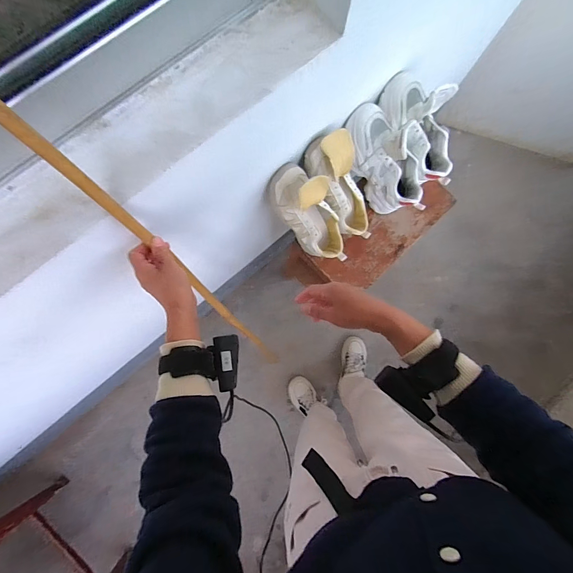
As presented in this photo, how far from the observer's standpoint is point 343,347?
1.23 meters

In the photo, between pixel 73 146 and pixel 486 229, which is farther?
pixel 486 229

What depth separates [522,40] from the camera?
108.2cm

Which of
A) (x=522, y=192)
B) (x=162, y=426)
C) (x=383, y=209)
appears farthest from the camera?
(x=522, y=192)

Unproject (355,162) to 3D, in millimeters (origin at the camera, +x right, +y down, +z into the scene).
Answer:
(153, -274, 706)

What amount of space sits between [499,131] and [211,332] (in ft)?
4.69

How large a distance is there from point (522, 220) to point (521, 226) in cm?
2.5

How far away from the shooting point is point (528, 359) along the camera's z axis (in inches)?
51.92

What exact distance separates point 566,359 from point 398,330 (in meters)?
1.33

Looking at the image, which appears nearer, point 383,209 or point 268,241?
point 383,209

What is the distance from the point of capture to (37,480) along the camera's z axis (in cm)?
113.8

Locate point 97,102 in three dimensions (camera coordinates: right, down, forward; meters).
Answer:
(-0.233, -0.227, 0.395)

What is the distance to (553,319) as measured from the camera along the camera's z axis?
1274 millimetres

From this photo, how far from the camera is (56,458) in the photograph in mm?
1169

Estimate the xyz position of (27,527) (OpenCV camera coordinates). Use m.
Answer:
(-0.896, 0.832, 1.107)

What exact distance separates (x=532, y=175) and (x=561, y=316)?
1.971 ft

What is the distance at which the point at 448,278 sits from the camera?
4.249ft

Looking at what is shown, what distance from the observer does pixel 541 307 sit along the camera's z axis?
1290 mm

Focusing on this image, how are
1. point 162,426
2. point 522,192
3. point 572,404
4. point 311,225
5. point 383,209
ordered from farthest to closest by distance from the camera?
point 522,192
point 572,404
point 383,209
point 311,225
point 162,426

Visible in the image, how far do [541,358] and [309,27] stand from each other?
1.47 meters

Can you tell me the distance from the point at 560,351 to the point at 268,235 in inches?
48.97

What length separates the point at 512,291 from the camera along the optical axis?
133.8 cm

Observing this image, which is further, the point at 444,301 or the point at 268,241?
the point at 444,301
